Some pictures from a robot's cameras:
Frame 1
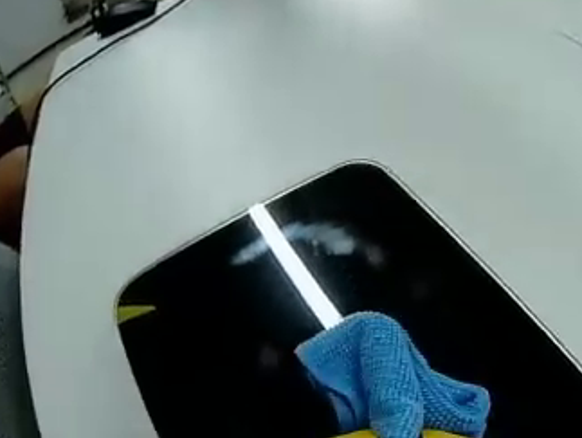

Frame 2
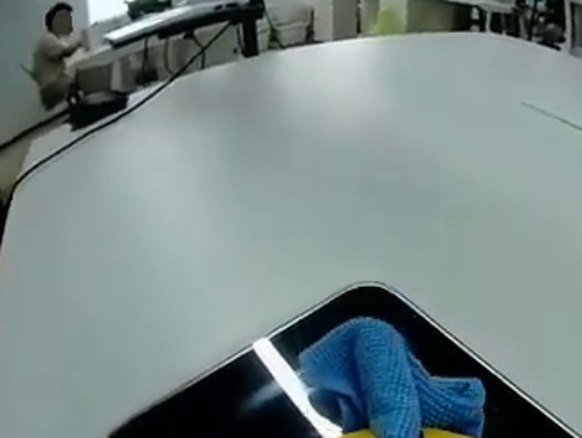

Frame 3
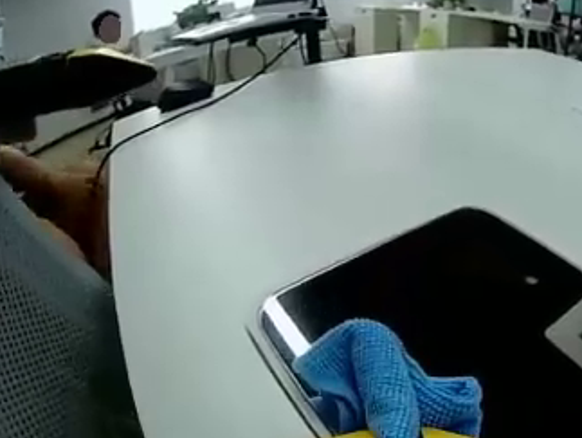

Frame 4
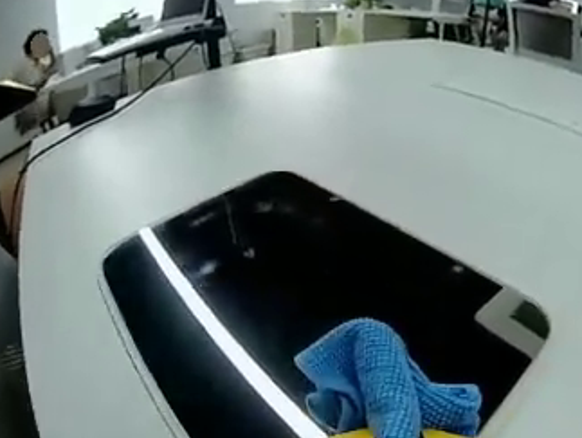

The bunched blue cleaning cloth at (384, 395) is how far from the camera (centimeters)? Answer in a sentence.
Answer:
The bunched blue cleaning cloth at (384, 395) has a depth from the camera of 9.9 cm.
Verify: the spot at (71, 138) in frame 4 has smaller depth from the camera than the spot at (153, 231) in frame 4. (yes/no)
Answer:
no
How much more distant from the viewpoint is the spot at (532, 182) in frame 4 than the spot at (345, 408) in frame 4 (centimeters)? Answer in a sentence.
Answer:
Seen from the camera, the spot at (532, 182) in frame 4 lies further off than the spot at (345, 408) in frame 4 by about 14.6 cm.
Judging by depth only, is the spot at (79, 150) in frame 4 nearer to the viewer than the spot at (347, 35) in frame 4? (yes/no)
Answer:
yes
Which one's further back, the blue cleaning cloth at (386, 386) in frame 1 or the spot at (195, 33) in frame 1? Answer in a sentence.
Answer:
For the blue cleaning cloth at (386, 386) in frame 1 versus the spot at (195, 33) in frame 1, the deeper object is the spot at (195, 33) in frame 1.
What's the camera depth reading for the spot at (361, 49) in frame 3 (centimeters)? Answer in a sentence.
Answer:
Seen from the camera, the spot at (361, 49) in frame 3 lies at a depth of 469.0 cm.
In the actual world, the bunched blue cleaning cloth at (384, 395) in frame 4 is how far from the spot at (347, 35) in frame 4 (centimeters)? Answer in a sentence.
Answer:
The actual distance between the bunched blue cleaning cloth at (384, 395) in frame 4 and the spot at (347, 35) in frame 4 is close to 431.6 cm.
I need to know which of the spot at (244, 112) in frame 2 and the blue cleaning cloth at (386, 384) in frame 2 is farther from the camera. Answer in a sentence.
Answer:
Between the spot at (244, 112) in frame 2 and the blue cleaning cloth at (386, 384) in frame 2, the one lying at greater depth is the spot at (244, 112) in frame 2.
